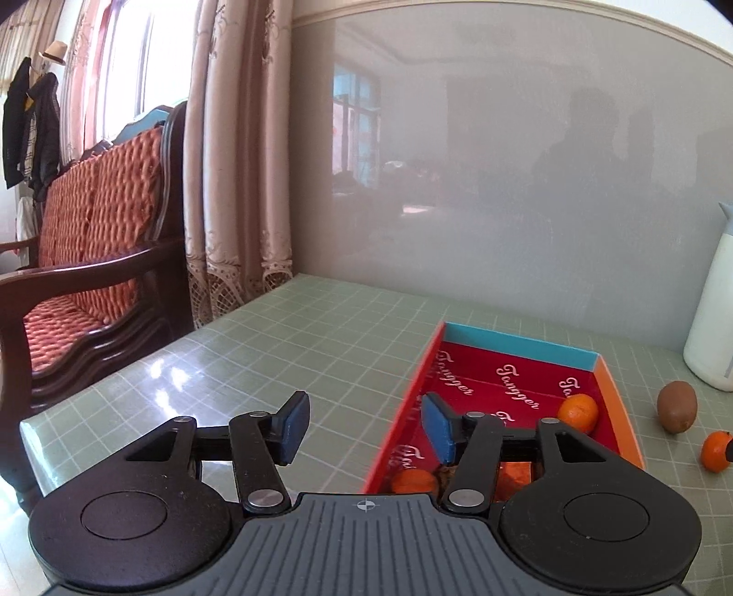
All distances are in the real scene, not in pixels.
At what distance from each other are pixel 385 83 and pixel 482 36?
183mm

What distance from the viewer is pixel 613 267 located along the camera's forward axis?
415 millimetres

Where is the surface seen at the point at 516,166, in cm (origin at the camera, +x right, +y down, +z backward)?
(22.3, -22.2, -43.7)

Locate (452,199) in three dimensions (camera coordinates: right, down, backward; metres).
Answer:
(0.134, -0.182, -0.500)

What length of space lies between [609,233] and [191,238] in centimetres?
68.8

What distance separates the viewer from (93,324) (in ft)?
2.347

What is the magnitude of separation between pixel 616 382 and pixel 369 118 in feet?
1.757

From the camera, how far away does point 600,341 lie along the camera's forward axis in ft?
1.304

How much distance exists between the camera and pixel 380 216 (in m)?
0.562

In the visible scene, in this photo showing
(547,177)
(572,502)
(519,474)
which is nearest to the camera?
(572,502)

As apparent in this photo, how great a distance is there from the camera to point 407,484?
180mm

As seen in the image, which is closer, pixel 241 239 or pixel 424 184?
pixel 424 184

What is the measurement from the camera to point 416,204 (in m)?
0.528

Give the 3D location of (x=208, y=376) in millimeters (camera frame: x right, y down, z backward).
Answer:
(-155, 58, -309)

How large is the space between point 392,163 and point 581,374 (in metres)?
0.422

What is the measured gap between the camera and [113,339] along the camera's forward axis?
0.547 metres

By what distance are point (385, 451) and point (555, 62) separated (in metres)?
0.552

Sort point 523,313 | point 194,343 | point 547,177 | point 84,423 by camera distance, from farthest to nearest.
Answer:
point 523,313 → point 547,177 → point 194,343 → point 84,423

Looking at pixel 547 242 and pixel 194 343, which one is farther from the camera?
pixel 547 242

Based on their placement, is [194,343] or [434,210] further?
[434,210]

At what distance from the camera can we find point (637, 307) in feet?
1.346

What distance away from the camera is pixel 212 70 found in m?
0.426

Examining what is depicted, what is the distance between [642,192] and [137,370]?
2.260 ft
